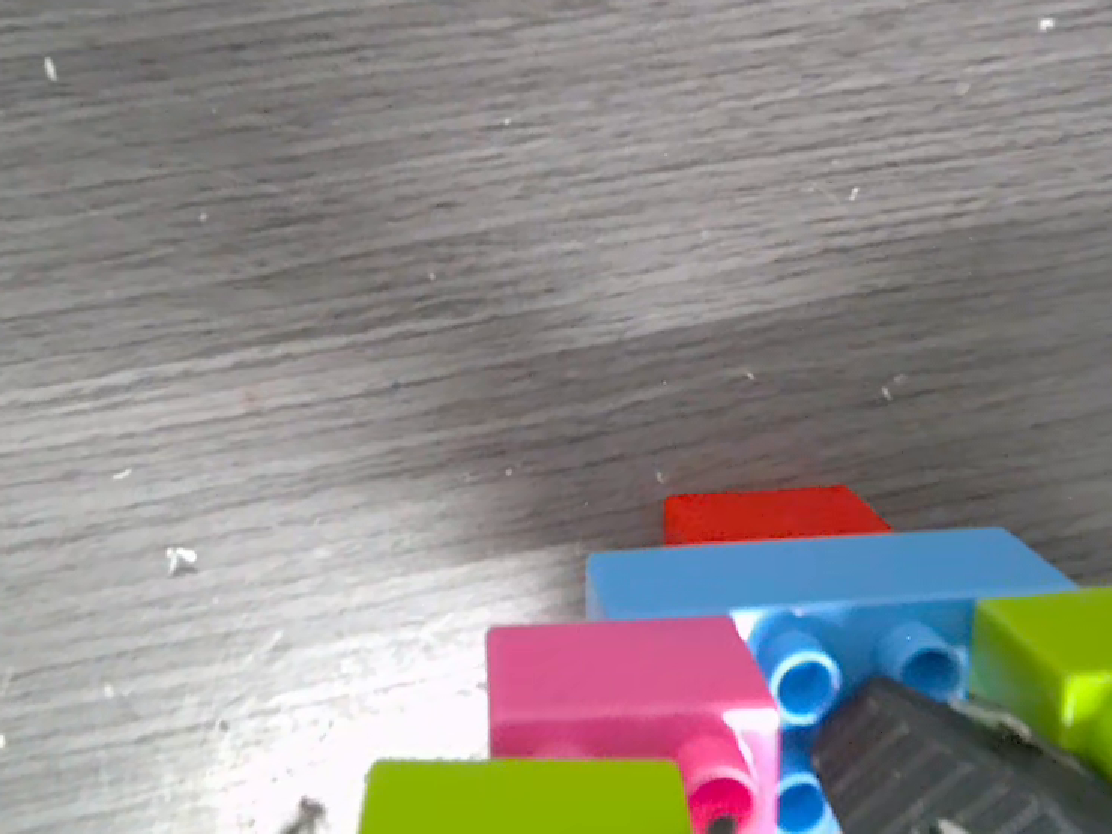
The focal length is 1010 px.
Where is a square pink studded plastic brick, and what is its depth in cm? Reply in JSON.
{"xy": [640, 690], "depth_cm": 11.0}
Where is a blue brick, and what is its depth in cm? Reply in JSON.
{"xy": [851, 609], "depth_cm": 13.0}
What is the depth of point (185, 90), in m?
0.146
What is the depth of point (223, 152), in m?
0.148
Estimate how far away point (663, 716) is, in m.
0.108
